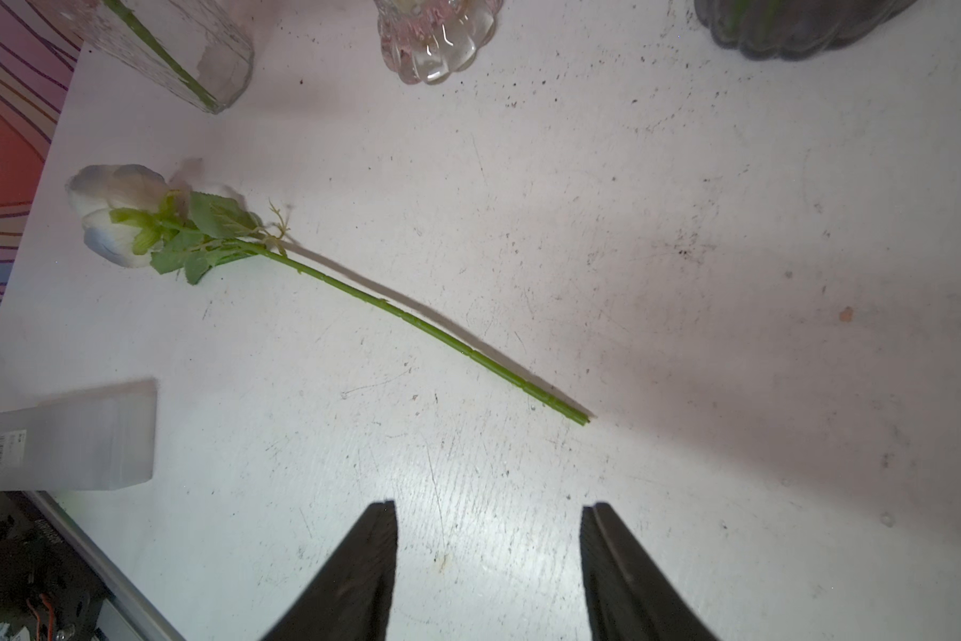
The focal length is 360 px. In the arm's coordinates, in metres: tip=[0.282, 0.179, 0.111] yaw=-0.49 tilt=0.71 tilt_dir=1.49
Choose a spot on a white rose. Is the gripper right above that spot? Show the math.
White rose: pixel (116, 213)
Going straight down, the gripper lands at: (560, 458)
Gap right in the picture ≈ -0.339 m
Gap up in the picture ≈ 0.157 m
Picture right, in the arm's axes = (cos(yaw), sin(yaw)) = (cos(-0.49), sin(-0.49)) = (0.882, -0.471)
Picture up, in the arm's axes = (-sin(yaw), cos(yaw)) = (0.471, 0.882)
Move = gap right · picture right + gap up · picture up = -0.339 · (0.882, -0.471) + 0.157 · (0.471, 0.882) = (-0.225, 0.298) m
Goal = tip + move = (0.282, 0.179) + (-0.225, 0.298) = (0.057, 0.477) m
Length of the move = √((-0.225)² + 0.298²) = 0.373 m
Lined up (within 0.02 m)? 0.373 ≥ 0.02, so no
